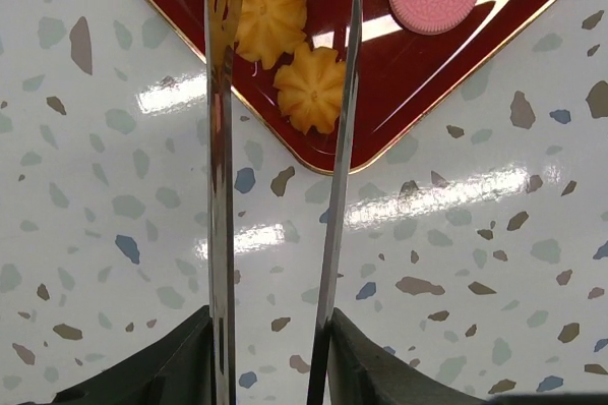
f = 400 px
**Question:** If the arms must not cross, with one working from the image's left and the other from its right, which object goes to the right arm, the orange flower-shaped cookie at pixel column 310, row 83 or the pink cookie at pixel column 427, row 17?
a) the orange flower-shaped cookie
b) the pink cookie
**Answer:** b

**Question:** If the image centre were the origin and the x-axis pointed right, would the tray at pixel column 410, row 70's x value be negative or positive?
a) positive
b) negative
**Answer:** a

**Question:** Measuring horizontal pixel position from the image's left edge, is the pink cookie at pixel column 427, row 17 farther from that edge than the orange flower-shaped cookie at pixel column 310, row 83?
a) yes
b) no
**Answer:** a

**Question:** After exchanging the two side halves of this picture, would the left half contain the part of the tray at pixel column 410, row 70?
a) no
b) yes
**Answer:** b

